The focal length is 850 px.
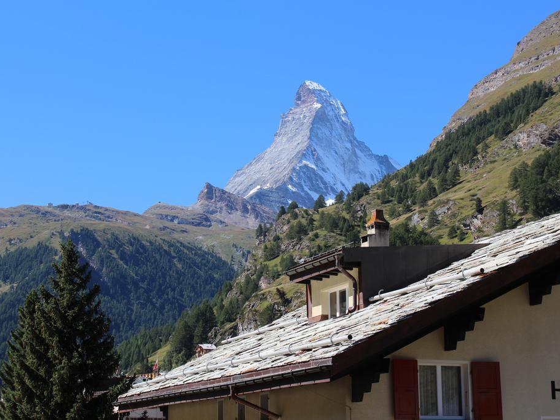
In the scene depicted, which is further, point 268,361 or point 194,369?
point 194,369

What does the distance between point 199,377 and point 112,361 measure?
535 inches

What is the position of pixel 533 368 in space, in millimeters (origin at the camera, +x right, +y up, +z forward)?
(4538, -2831, 15306)

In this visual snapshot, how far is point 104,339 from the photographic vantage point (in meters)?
32.3

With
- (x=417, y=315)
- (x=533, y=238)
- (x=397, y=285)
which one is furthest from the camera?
(x=397, y=285)

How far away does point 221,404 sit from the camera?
19.9m

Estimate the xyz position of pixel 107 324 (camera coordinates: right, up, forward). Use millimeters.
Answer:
(-6554, -4378, 32529)

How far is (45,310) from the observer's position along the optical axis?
31528 mm

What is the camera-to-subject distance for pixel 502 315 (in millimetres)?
15244

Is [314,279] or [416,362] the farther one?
[314,279]

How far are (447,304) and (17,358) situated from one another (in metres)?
23.0

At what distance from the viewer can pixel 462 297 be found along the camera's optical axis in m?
14.1

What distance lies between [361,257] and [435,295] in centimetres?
567

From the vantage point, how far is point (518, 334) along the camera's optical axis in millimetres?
15314

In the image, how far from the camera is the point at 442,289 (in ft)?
50.5

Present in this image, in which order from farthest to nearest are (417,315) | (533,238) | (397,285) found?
(397,285) > (533,238) > (417,315)

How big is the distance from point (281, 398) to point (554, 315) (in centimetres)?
521

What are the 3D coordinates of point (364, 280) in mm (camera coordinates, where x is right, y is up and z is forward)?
(1973, -1657, 20016)

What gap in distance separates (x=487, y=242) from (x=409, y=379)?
8433mm

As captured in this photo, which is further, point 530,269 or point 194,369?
point 194,369

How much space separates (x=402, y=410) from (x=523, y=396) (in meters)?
2.60

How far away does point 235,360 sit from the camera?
1900 centimetres

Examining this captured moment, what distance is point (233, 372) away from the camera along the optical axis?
1630cm
